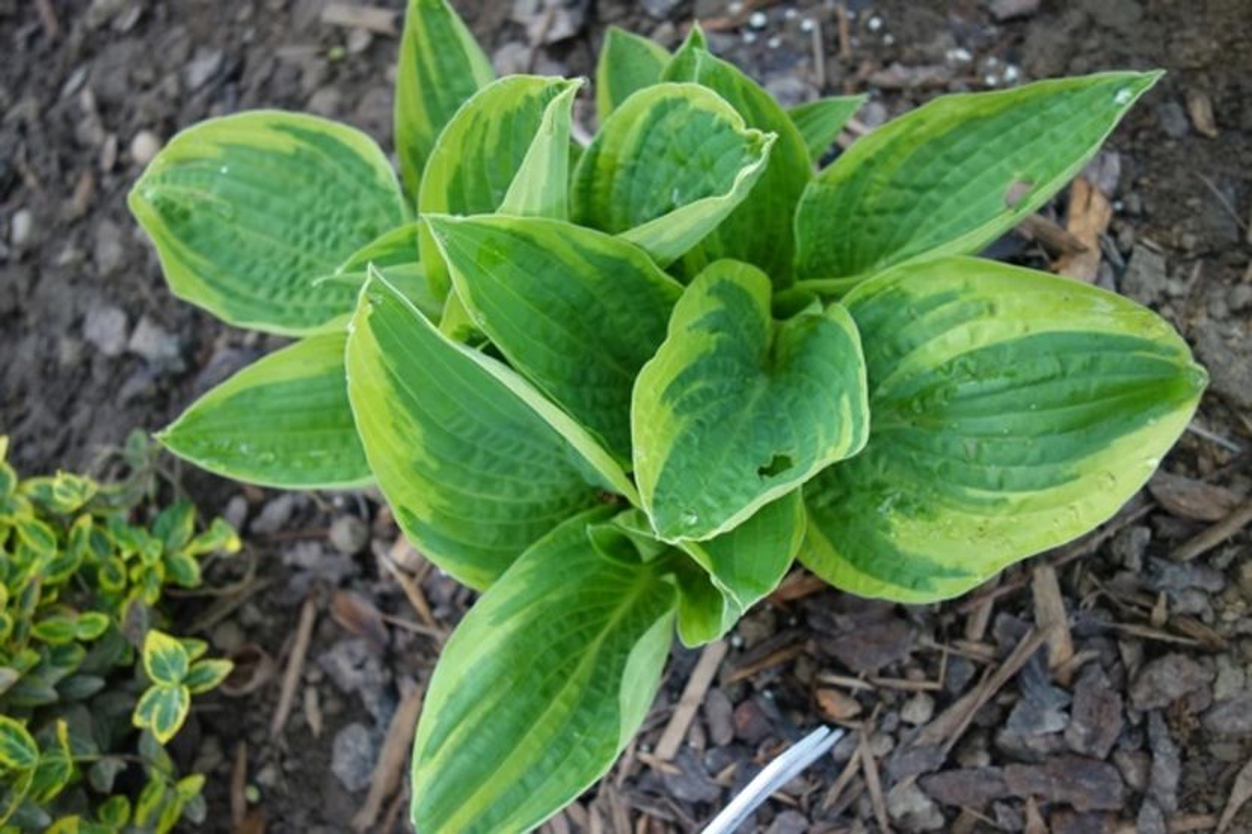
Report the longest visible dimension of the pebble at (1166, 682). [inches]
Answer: 1.2 in
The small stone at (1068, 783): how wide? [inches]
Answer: 0.7 in
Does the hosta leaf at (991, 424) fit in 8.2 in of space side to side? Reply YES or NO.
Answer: YES
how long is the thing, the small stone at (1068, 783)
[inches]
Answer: 1.8 in
